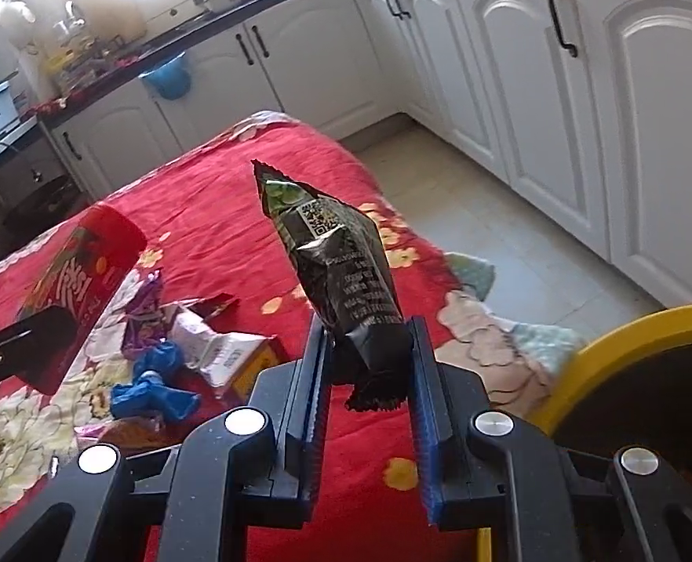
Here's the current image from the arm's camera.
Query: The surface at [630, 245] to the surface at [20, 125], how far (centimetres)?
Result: 177.6 centimetres
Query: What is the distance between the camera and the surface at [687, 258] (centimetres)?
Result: 59.7 centimetres
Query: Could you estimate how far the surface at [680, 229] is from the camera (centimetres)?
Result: 58.4 centimetres
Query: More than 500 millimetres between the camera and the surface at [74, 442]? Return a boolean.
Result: false
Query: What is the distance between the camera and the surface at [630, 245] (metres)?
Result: 0.747 metres
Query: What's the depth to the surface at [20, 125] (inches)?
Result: 51.6 inches
